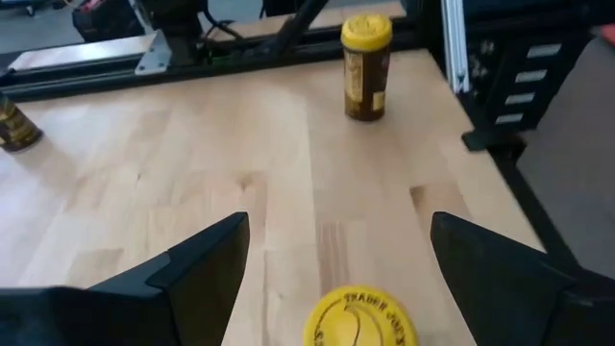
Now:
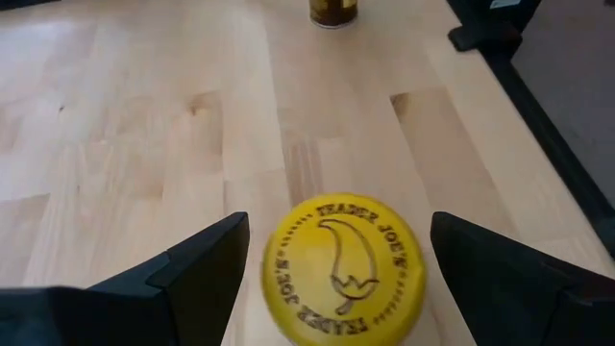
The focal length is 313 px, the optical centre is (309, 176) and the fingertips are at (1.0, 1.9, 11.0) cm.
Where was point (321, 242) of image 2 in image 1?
[347, 322]
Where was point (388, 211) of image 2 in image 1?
[394, 303]
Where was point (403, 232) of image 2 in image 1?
[403, 319]
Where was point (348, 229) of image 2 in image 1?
[365, 314]
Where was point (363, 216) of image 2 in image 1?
[376, 306]
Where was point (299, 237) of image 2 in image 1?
[331, 317]
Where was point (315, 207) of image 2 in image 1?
[343, 294]
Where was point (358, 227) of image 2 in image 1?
[373, 314]
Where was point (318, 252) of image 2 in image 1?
[344, 330]
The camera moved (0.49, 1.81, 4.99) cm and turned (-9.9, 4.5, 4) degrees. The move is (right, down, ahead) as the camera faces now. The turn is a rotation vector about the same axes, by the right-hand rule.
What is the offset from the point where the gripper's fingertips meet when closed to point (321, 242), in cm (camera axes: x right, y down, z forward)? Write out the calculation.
In image 1: (347, 322)
Lens distortion: small
With the camera's turn undone = (347, 322) rotated by (9.9, -4.5, -4) degrees = (328, 258)
Shift in y = 258 - 242 = 16 px
Pixels from centre = 258 - 176 = 82 px
Depth = (focal length * move down - pixels from centre * move ahead) / shift = (313 * 1.81 - 82 * 4.99) / 16 = (566.53 - 409.18) / 16 = 157.35 / 16 = 9.8 cm
Right of the camera = (x - centre x) * depth / focal length = (321 - 309) * 9.8 / 313 = 0.4 cm
Down from the camera = (y - centre y) * depth / focal length = (242 - 176) * 9.8 / 313 = 2.1 cm
From the fingertips = (right, down, depth) - fingertips = (0.4, 2.1, 9.8) - (1.0, 1.9, 11.0) = (-0.6, 0.2, -1.2) cm
Would the fingertips close on that exact spot? yes
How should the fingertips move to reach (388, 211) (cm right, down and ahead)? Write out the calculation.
In image 1: (394, 303)
Lens distortion: small
With the camera's turn undone = (394, 303) rotated by (9.9, -4.5, -4) degrees = (371, 237)
Shift in y = 237 - 211 = 26 px
Pixels from centre = 237 - 176 = 61 px
Depth = (focal length * move down - pixels from centre * move ahead) / shift = (313 * 1.81 - 61 * 4.99) / 26 = (566.53 - 304.39) / 26 = 262.14 / 26 = 10.1 cm
Right of the camera = (x - centre x) * depth / focal length = (388 - 309) * 10.1 / 313 = 2.5 cm
Down from the camera = (y - centre y) * depth / focal length = (211 - 176) * 10.1 / 313 = 1.1 cm
From the fingertips = (right, down, depth) - fingertips = (2.5, 1.1, 10.1) - (1.0, 1.9, 11.0) = (1.5, -0.8, -0.9) cm
Would the fingertips close on that exact spot? yes
